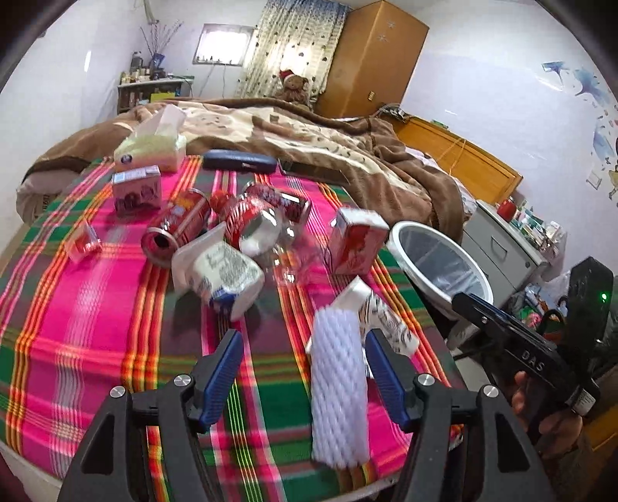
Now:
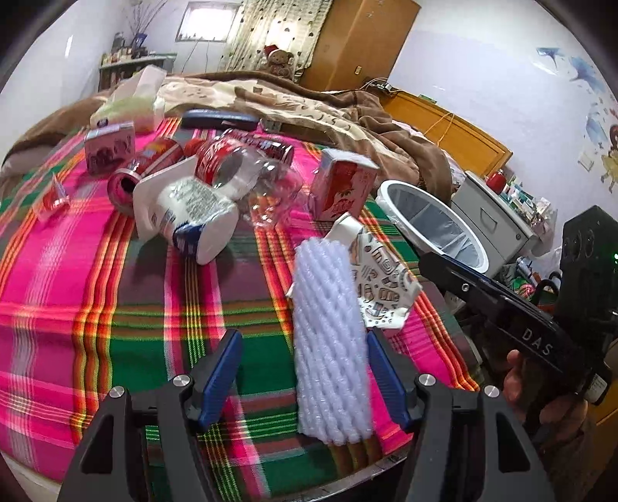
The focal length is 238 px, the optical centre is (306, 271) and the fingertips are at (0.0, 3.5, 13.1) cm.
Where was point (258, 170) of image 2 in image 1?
[280, 230]
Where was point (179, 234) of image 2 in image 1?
[216, 300]
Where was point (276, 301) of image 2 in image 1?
[296, 354]
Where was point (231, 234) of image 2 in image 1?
[258, 293]
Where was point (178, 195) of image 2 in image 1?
[212, 263]
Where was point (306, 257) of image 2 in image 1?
[323, 324]
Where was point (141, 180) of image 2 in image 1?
[178, 246]
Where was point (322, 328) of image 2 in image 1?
[333, 382]
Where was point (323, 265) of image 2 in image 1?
[336, 332]
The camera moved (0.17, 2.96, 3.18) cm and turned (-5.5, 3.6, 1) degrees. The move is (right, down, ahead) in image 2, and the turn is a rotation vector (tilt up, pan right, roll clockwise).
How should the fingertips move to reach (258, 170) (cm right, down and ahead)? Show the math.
Match in image 1: (280, 230)
Lens distortion: too large to triangulate
Depth by eye ≈ 18.3 cm
Right of the camera ≈ -3.9 cm
Down from the camera ≈ -8.4 cm
From the fingertips = (right, down, depth) - fingertips = (-3.9, -8.4, 18.3) - (0.0, 3.5, 13.1) = (-3.9, -11.9, 5.2) cm
Between the fingers? no
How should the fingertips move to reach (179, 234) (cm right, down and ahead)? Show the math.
Match in image 1: (216, 300)
Lens distortion: too large to triangulate
Depth by eye ≈ 13.2 cm
Right of the camera ≈ -7.9 cm
Down from the camera ≈ -2.3 cm
From the fingertips = (right, down, depth) - fingertips = (-7.9, -2.3, 13.2) - (0.0, 3.5, 13.1) = (-7.9, -5.8, 0.1) cm
Between the fingers? no
